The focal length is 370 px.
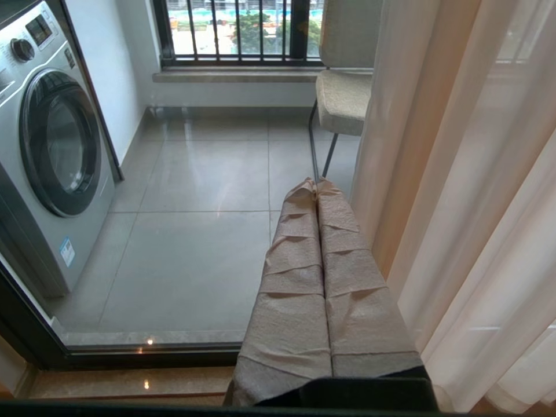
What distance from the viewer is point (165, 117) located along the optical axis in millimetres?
2025

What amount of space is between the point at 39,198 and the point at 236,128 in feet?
3.555

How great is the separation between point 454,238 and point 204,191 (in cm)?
127.0

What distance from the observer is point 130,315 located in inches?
48.85

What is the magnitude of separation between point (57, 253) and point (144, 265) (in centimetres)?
29.7

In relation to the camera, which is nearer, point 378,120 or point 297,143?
point 378,120

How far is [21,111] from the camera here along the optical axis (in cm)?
98.0

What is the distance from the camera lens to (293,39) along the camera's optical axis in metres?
1.894

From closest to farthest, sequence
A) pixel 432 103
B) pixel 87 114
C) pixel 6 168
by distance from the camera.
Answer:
1. pixel 432 103
2. pixel 6 168
3. pixel 87 114

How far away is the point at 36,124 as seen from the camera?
102.9 cm

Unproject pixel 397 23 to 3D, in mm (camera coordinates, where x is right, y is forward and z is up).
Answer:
(109, 343, 169)

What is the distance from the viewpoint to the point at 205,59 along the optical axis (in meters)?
1.945

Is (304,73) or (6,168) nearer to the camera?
(6,168)

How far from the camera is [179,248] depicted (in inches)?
56.37

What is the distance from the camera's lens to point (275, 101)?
1.999 metres

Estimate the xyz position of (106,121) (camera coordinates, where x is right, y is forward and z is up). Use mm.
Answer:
(-682, 1510, 342)

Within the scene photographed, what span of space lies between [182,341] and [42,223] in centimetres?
52.6

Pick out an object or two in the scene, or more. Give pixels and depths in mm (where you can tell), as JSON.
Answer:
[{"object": "sheer folds", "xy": [491, 202]}, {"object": "washing machine", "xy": [26, 145], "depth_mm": 994}, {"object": "tiled balcony floor", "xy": [201, 231], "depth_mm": 1489}]
